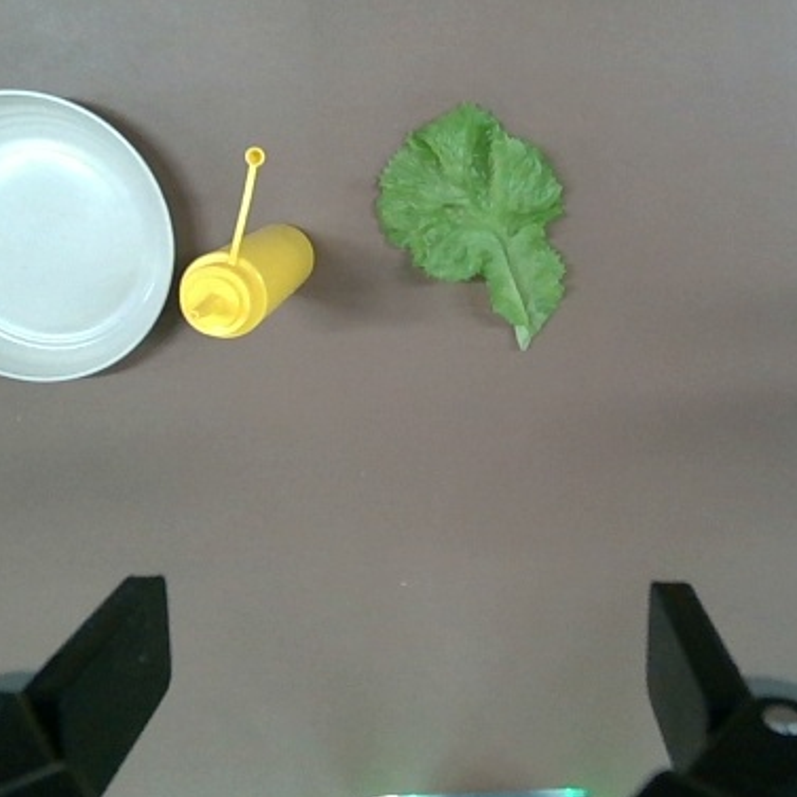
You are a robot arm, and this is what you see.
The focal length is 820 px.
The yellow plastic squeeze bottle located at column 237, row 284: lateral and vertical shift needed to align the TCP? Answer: left by 4.3 in, up by 1.5 in
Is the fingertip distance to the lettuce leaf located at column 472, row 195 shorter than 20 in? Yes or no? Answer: yes
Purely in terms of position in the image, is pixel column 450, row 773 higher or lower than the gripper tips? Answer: lower
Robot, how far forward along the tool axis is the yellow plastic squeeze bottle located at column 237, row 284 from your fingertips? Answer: approx. 10.7 in
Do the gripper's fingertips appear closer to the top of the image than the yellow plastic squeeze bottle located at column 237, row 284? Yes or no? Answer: no
